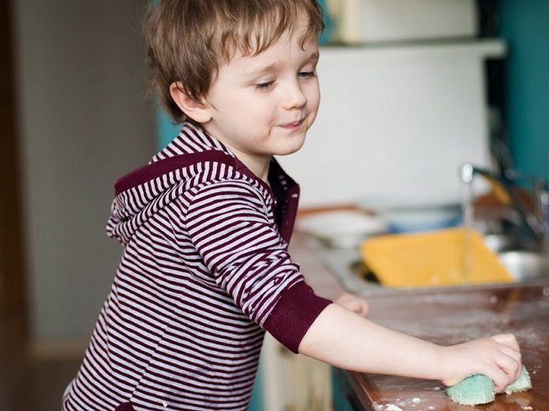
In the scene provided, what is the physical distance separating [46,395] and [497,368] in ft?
10.6

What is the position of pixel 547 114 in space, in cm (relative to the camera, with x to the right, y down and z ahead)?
(73, -24, 225)

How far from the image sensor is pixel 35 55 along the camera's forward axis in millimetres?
4604

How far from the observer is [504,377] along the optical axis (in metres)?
0.88

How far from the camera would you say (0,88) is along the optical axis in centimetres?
524

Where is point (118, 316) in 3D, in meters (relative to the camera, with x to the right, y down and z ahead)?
(-0.20, 0.15, 1.12)

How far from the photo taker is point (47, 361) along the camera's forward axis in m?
4.44

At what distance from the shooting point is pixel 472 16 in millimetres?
2551

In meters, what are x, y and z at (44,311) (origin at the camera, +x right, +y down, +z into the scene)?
(-1.25, 0.57, 4.68)

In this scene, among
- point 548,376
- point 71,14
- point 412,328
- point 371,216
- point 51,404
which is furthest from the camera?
point 71,14

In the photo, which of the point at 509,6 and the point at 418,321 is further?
the point at 509,6

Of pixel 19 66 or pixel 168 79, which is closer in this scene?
pixel 168 79

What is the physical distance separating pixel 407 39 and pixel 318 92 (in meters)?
1.55

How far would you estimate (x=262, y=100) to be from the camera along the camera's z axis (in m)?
1.01

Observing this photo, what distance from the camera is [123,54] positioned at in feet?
15.2

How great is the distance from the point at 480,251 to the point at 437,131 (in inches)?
34.3

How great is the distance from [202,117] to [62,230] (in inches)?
148

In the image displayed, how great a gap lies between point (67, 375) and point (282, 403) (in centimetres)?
260

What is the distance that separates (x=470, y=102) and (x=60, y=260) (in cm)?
281

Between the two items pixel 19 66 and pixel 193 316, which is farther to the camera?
pixel 19 66

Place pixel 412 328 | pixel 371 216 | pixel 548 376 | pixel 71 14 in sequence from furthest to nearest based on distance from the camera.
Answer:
pixel 71 14 → pixel 371 216 → pixel 412 328 → pixel 548 376

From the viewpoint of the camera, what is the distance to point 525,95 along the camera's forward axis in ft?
8.04

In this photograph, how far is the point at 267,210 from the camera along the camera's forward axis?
1.05 m
